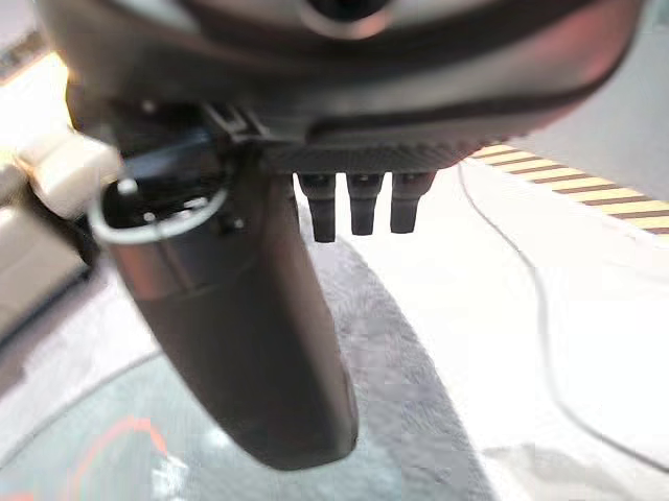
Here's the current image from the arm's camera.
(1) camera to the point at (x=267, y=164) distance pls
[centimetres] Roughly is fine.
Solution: 6 cm.
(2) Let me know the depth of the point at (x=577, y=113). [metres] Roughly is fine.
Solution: 0.65 m.
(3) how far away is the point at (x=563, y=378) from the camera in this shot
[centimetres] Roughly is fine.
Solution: 39 cm.
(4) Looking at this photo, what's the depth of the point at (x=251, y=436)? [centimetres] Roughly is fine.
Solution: 7 cm.
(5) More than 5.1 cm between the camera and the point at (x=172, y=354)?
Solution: Yep.
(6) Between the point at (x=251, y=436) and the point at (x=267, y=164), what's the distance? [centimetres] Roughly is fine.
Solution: 6 cm.
